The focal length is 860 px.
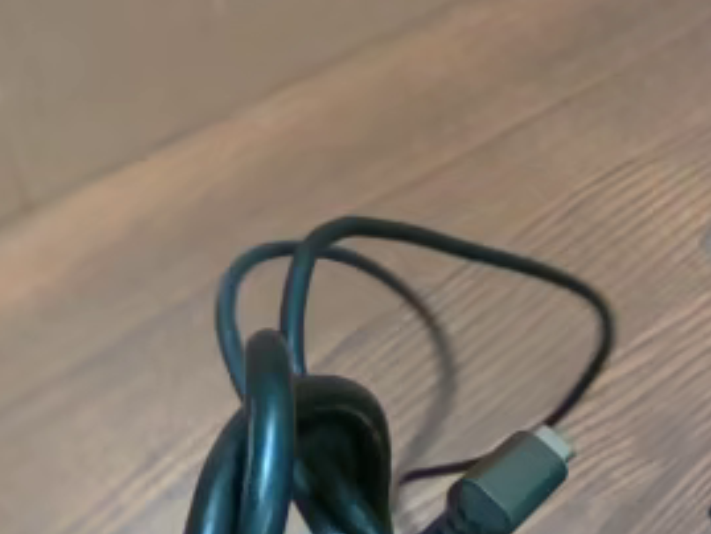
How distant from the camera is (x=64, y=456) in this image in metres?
0.51

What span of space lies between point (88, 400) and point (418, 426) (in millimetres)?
211

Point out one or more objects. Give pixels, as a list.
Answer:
- silver-tipped plug (529, 458)

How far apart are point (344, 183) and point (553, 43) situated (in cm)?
26.9

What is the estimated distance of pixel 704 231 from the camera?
0.66 m

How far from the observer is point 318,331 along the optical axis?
58.4cm

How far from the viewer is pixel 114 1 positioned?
2.010ft

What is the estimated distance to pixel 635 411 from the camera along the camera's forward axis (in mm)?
549

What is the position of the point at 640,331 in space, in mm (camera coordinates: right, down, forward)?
(183, 43, 592)

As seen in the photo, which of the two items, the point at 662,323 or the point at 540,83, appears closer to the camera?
the point at 662,323

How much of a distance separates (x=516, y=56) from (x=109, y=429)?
50.1 centimetres

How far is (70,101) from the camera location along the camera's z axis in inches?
25.01

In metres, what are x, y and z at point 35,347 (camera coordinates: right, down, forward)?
(-0.221, 0.055, 0.567)

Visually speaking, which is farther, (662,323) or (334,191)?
(334,191)

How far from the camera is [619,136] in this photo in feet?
2.40

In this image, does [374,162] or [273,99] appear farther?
[273,99]

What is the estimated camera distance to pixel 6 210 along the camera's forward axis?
0.65 meters

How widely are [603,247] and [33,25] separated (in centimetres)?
43.3
